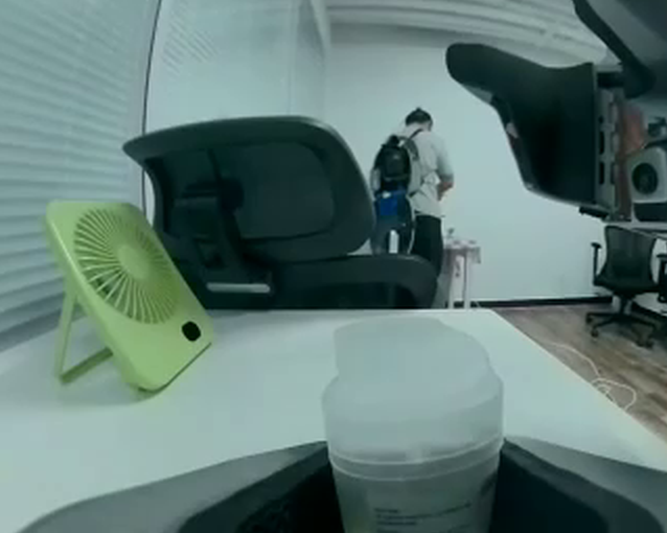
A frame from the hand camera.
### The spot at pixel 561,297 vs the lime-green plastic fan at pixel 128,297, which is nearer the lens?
the lime-green plastic fan at pixel 128,297

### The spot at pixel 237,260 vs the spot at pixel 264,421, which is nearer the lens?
the spot at pixel 264,421

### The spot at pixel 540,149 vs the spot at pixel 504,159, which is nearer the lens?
the spot at pixel 540,149

